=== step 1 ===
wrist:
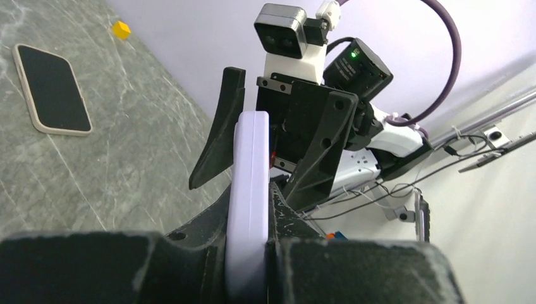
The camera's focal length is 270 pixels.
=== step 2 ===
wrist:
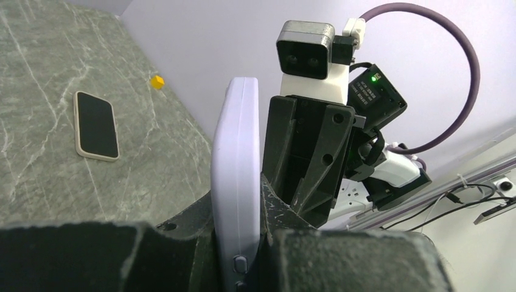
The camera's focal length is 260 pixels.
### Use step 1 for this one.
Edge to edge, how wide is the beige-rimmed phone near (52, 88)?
Roughly 84 millimetres.

